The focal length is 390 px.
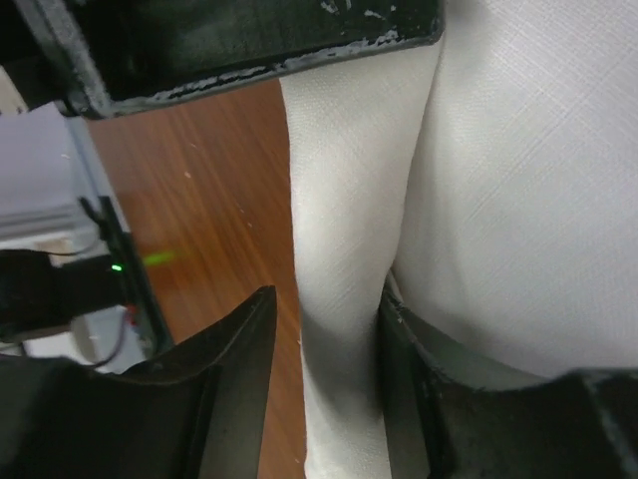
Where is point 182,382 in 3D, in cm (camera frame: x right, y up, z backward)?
(-2.2, -2.0, -5.8)

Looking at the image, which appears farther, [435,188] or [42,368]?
[435,188]

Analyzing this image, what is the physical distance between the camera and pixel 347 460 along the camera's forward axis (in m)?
0.147

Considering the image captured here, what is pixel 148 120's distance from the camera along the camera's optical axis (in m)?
0.318

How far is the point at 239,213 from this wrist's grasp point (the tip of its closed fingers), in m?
0.099

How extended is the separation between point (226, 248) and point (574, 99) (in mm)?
207

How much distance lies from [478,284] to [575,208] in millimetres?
35

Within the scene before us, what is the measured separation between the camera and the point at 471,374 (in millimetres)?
67

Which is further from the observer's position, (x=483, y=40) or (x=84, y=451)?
(x=483, y=40)

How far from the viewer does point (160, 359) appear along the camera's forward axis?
3.17 inches

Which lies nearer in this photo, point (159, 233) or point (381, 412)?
point (381, 412)

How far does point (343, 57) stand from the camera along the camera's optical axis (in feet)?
0.292

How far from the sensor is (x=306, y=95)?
0.362ft

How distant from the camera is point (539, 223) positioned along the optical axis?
0.100m

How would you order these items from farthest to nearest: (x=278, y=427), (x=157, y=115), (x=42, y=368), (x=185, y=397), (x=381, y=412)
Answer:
(x=157, y=115)
(x=278, y=427)
(x=381, y=412)
(x=185, y=397)
(x=42, y=368)

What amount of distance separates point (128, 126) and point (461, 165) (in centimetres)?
35.0

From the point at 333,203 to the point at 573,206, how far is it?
0.062 m

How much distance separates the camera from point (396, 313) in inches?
4.45

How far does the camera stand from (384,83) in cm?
10.6

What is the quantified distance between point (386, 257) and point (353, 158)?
0.035m

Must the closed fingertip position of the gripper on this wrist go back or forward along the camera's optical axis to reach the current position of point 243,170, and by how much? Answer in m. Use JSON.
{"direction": "forward", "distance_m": 0.063}

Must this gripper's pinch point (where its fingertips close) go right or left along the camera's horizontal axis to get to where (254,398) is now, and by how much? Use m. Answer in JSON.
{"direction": "left", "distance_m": 0.019}

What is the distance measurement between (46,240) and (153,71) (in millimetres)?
773

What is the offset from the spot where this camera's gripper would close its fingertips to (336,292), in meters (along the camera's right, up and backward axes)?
(0.004, 0.003, 0.023)

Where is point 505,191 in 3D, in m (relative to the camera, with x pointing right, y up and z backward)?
(0.048, 0.015, -0.105)

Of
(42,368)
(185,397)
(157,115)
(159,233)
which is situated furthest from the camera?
(159,233)

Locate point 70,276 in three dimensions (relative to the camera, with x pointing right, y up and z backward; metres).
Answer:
(-0.273, -0.033, -0.413)
